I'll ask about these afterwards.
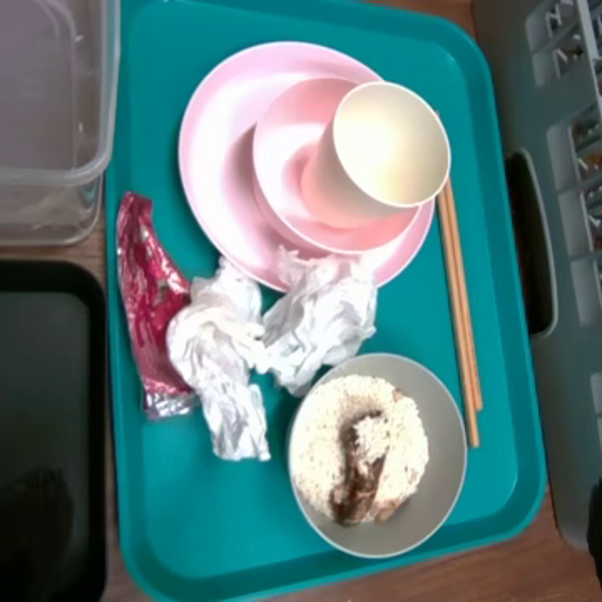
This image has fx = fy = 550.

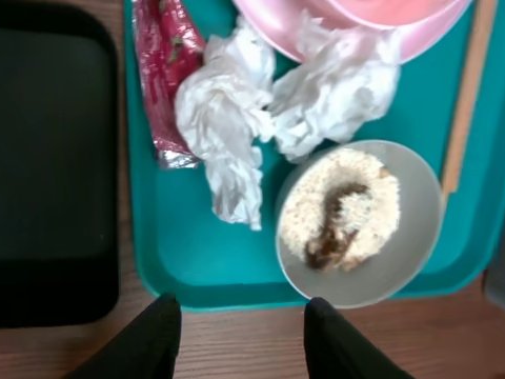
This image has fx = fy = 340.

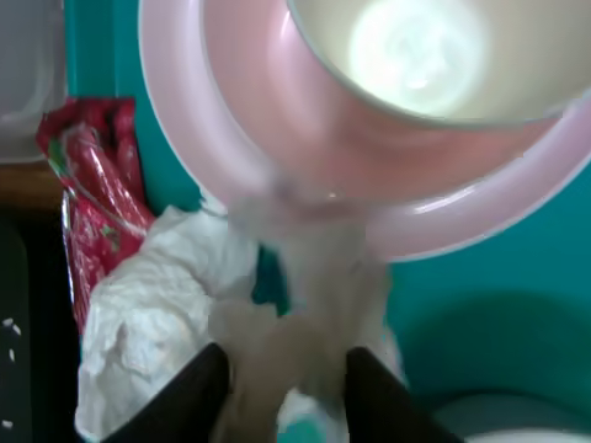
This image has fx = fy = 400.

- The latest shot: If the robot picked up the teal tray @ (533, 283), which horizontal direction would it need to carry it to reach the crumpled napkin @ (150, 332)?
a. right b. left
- b
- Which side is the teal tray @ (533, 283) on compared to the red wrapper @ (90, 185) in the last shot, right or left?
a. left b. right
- b
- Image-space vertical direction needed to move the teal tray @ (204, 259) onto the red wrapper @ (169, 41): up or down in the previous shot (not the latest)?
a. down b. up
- b
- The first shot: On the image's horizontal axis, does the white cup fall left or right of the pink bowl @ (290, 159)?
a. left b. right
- b
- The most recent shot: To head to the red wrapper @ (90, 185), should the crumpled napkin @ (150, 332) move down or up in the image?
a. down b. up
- b
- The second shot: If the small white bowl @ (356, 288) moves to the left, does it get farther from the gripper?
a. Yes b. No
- b
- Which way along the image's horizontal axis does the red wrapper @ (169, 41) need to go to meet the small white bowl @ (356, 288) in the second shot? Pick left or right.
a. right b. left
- a
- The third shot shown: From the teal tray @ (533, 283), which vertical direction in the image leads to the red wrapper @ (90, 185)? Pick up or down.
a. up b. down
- a
